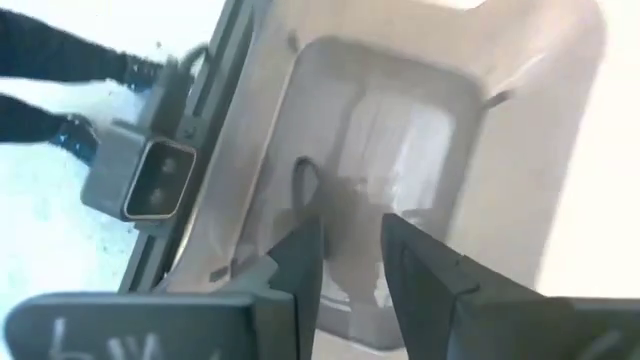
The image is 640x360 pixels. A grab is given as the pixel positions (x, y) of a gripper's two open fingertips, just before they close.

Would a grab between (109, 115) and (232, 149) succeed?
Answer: Yes

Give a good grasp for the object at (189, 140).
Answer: [[116, 110], [221, 185]]

